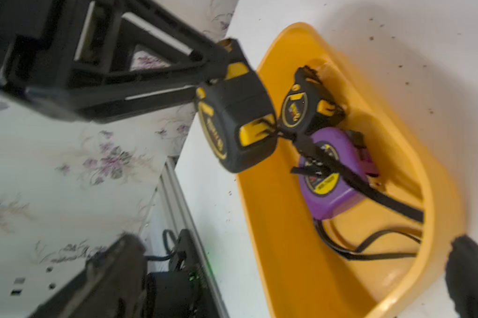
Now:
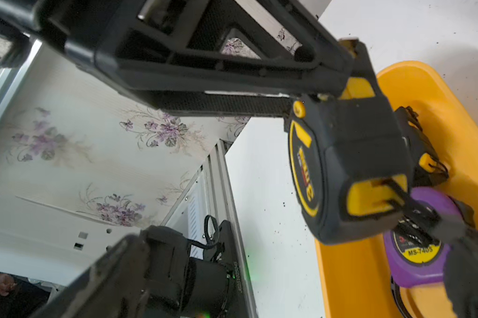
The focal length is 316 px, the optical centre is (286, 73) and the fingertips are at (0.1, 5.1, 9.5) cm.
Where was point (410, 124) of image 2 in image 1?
[308, 80]
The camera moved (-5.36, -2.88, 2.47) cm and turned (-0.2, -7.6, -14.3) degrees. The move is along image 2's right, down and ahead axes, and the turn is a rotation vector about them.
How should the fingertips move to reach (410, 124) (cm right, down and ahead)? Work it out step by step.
Match in image 1: (308, 80)
Lens distortion: small
Without the rotation = (308, 80) rotated by (0.2, 7.6, 14.3) degrees = (348, 90)
Shift in x = 348 - 410 = -62 px
Pixels from centre = 348 - 286 = 62 px
Depth = (focal length · move right - pixels from centre · move ahead) / shift = (316 · (-5.36) - 62 · 2.47) / (-62) = (-1693.76 - 153.14) / (-62) = -1846.9 / (-62) = 29.8 cm
Right of the camera ≈ 11.6 cm
Down from the camera ≈ 4.5 cm
From the fingertips = (right, down, depth) - fingertips = (11.6, 4.5, 29.8) - (0.1, 5.1, 9.5) = (11.5, -0.6, 20.3) cm
Would closing now pinch that exact spot? no
